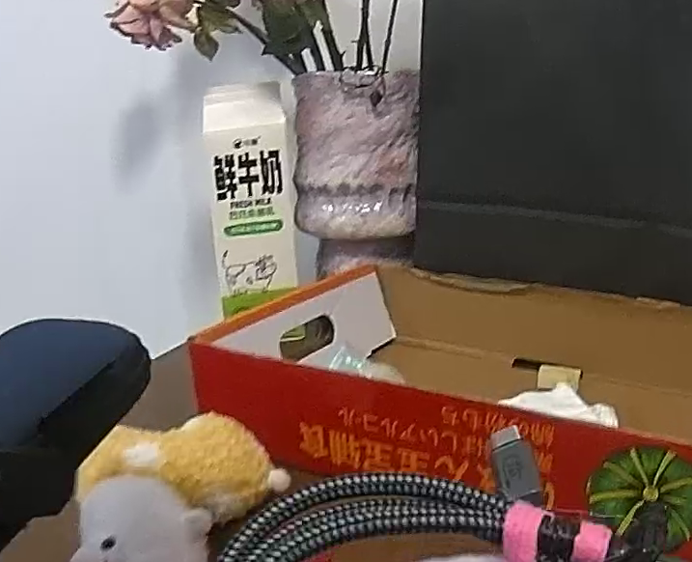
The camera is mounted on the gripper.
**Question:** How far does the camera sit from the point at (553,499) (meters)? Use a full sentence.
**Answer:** The distance between the lens and the point at (553,499) is 0.323 meters.

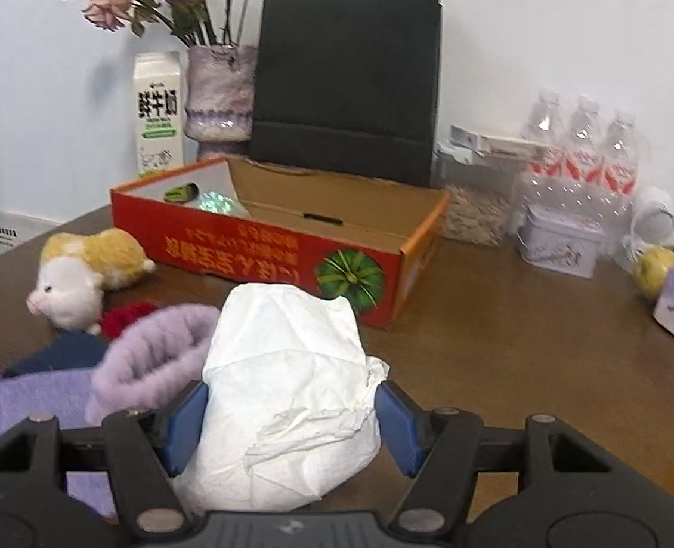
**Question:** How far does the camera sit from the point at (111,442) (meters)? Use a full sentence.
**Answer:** The distance between the lens and the point at (111,442) is 0.075 meters.

